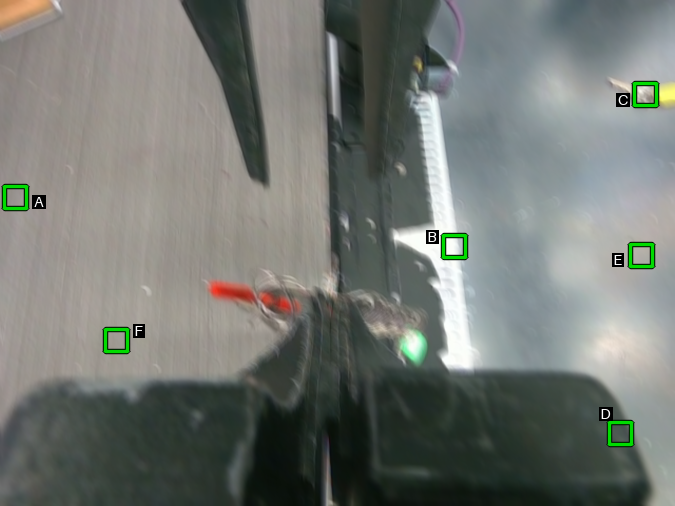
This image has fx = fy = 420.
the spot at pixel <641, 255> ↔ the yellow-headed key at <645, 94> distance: 21 cm
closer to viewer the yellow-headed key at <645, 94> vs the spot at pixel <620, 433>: the spot at pixel <620, 433>
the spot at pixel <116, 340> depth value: 41 cm
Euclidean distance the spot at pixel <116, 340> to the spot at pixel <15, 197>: 20 cm
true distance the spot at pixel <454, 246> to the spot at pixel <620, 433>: 43 cm
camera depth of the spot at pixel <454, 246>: 45 cm
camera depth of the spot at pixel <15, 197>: 45 cm
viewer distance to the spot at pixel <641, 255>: 45 cm
